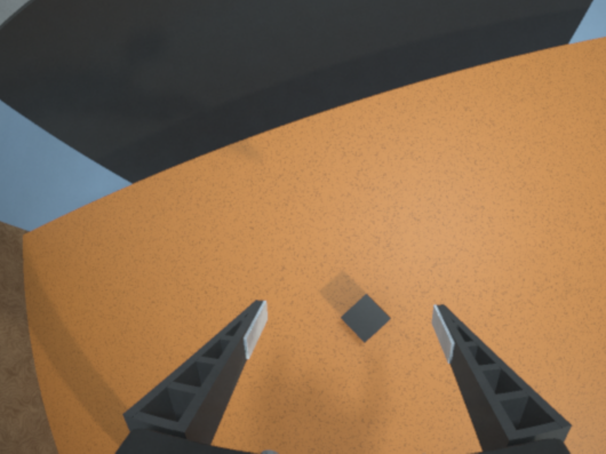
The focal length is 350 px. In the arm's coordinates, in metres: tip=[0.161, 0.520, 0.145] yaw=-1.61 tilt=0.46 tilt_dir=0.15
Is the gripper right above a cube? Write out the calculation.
Cube: pixel (365, 318)
Where the gripper would land: (366, 307)
Offset right in the image ≈ -0.002 m
Offset up in the image ≈ -0.011 m
Image right, in the arm's axes = (cos(yaw), sin(yaw)) = (cos(-1.61), sin(-1.61)) = (-0.039, -0.999)
Image up, in the arm's axes = (-sin(yaw), cos(yaw)) = (0.999, -0.039)
Move = offset right × image right + offset up × image up = -0.002 × (-0.039, -0.999) + (-0.011) × (0.999, -0.039) = (-0.011, 0.002) m
New position = tip + move = (0.161, 0.520) + (-0.011, 0.002) = (0.150, 0.522) m
Distance to move = √((-0.011)² + 0.002²) = 0.011 m
Lined up (within 0.02 m)? 0.011 < 0.02, so yes
